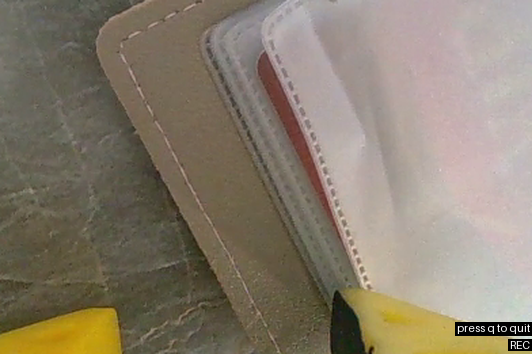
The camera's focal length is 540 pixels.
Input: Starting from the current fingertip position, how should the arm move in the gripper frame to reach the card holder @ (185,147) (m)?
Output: The fingertips need to go 0.007 m left, 0.030 m up and 0.008 m forward.
